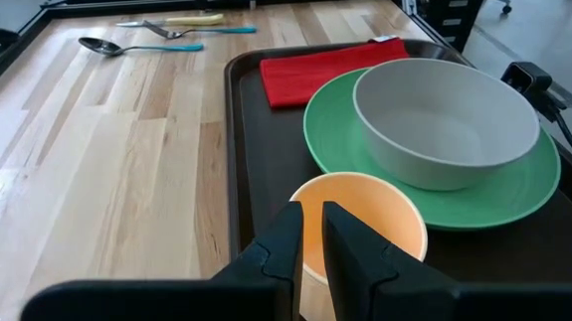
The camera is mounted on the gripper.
the blue-handled spoon near [141, 47] camera distance = 56.8 centimetres
the point at [74, 67] or the fork near [233, 30] in front = The point at [74, 67]
camera-to-point at [253, 107] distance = 43.6 centimetres
